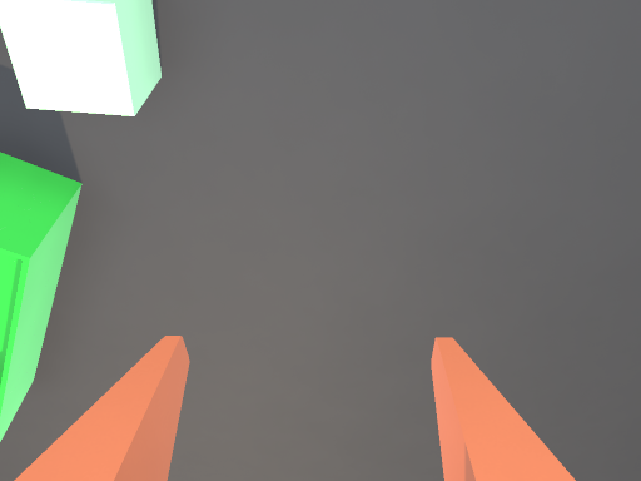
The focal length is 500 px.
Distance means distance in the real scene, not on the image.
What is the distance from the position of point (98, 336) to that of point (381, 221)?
0.867 feet

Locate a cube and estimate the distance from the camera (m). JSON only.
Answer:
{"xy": [83, 53], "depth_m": 0.223}

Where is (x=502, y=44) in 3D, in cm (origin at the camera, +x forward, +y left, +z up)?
(26.8, -9.8, 10.5)

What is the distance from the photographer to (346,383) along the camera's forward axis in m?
0.467

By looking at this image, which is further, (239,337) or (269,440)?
(269,440)

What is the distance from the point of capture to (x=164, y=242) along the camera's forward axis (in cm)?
36.1

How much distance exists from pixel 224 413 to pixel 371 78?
1.205ft

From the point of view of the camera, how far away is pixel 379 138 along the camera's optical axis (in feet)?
1.001

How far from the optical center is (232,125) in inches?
11.86

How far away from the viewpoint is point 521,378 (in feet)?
1.502

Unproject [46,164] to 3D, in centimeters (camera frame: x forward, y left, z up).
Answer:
(32.1, 17.5, 4.8)

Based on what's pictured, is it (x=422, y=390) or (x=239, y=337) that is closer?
(x=239, y=337)

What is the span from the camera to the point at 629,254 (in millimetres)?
361

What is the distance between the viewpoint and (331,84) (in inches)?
11.18

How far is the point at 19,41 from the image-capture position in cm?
22.1

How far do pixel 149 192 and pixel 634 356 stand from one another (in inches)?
16.54

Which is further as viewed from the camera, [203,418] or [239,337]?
[203,418]
